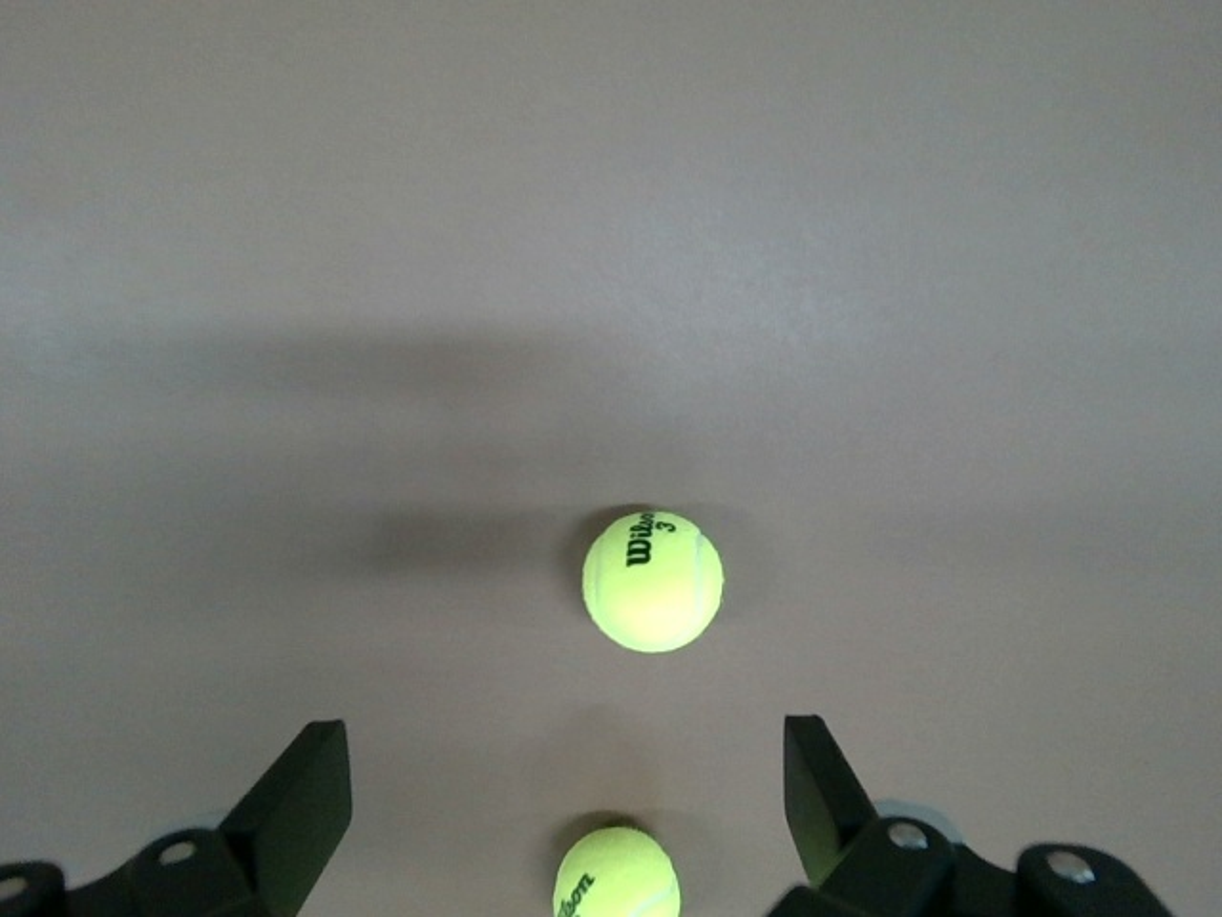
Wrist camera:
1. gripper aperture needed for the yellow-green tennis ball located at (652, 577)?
6.5 centimetres
